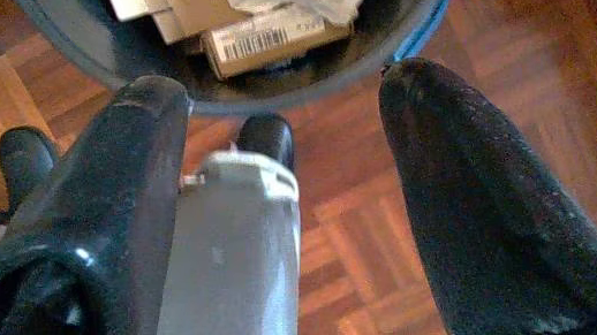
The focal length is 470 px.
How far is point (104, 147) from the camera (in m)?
0.064
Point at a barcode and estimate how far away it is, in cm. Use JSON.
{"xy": [265, 37], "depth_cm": 33.3}
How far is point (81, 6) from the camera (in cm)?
29.1
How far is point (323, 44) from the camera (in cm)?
34.1
